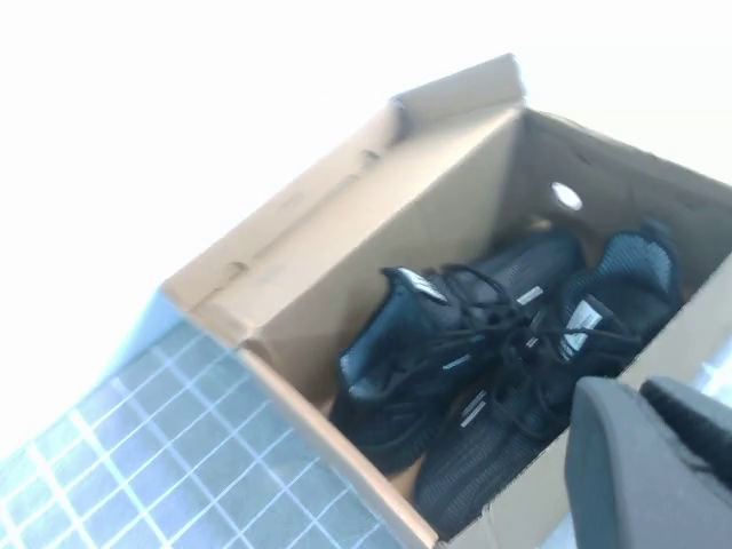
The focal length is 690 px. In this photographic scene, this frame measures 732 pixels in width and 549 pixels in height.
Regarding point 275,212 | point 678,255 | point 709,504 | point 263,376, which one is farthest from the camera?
point 275,212

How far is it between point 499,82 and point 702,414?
1.767 feet

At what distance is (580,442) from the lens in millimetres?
107

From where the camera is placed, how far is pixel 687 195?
0.501 meters

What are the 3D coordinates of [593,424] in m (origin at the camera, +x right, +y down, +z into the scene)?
(0.033, 0.019, 0.099)

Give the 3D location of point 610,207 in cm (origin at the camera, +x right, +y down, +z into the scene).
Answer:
(20.6, -6.9, 58.0)

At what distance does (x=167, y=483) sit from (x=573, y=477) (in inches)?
21.51

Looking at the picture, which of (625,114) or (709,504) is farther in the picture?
(625,114)

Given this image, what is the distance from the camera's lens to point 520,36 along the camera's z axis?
0.838 meters

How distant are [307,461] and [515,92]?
354mm

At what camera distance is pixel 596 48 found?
2.634 ft

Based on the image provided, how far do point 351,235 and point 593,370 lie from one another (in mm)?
210

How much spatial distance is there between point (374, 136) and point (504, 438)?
1.150 feet

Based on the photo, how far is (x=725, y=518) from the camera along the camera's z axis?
0.252 ft

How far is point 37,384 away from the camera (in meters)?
0.629

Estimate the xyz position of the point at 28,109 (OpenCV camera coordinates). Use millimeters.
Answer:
(-237, -129, 498)

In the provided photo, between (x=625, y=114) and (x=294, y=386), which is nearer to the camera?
(x=294, y=386)

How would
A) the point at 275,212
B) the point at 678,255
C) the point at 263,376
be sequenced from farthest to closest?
the point at 275,212, the point at 678,255, the point at 263,376

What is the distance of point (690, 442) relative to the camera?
9.2 centimetres

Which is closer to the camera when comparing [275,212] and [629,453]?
[629,453]

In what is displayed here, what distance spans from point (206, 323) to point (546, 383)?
0.272m

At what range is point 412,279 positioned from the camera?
19.86 inches

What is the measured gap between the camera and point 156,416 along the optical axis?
651mm
